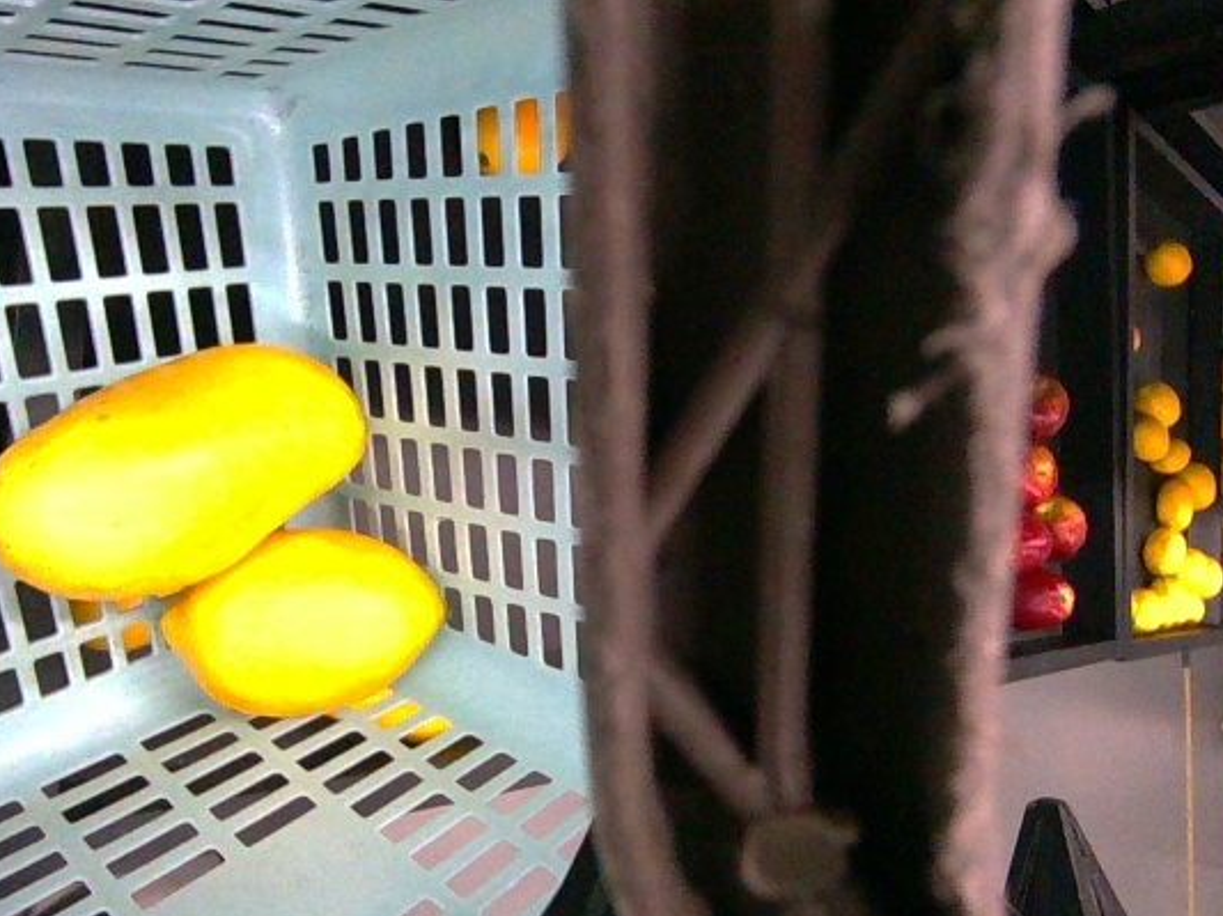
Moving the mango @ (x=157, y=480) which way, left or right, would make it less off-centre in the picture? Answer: right
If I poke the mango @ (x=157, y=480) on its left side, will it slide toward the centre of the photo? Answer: yes
